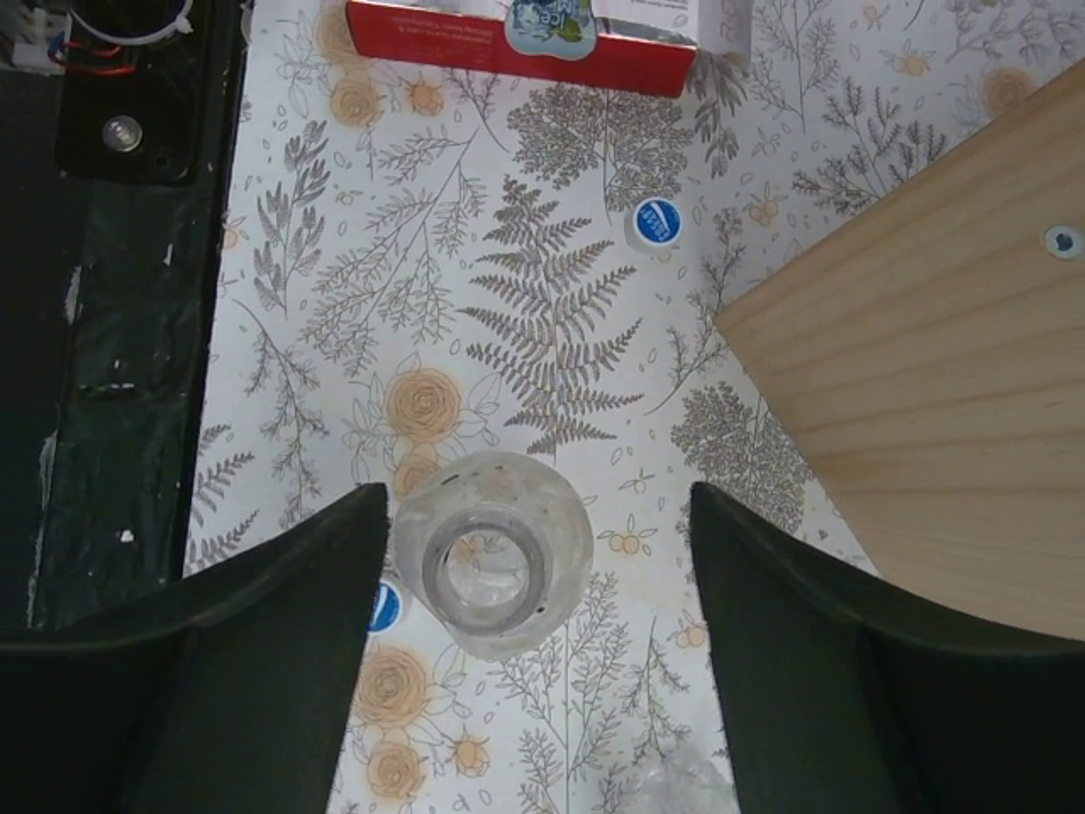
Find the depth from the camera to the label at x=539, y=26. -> 0.347 metres
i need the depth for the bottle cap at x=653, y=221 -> 0.365 metres
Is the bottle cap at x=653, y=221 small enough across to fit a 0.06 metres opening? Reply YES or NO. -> YES
